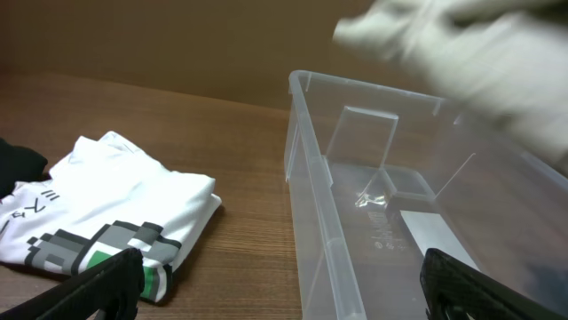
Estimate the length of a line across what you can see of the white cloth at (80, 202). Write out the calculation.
Real size ≈ 18.0 cm
Opposite edges: (16, 186), (199, 233)
Size in the image = √((199 - 16)² + (233 - 186)²) = 189 px
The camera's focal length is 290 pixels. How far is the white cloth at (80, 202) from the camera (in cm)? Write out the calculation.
Distance from the camera = focal length · real size / size in the image = 290 · 18.0 / 189 = 27.6 cm
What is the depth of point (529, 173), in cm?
31.1
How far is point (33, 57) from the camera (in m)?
0.524
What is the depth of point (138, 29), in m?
0.510
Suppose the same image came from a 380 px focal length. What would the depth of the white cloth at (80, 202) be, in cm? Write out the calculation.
Distance from the camera = focal length · real size / size in the image = 380 · 18.0 / 189 = 36.2 cm
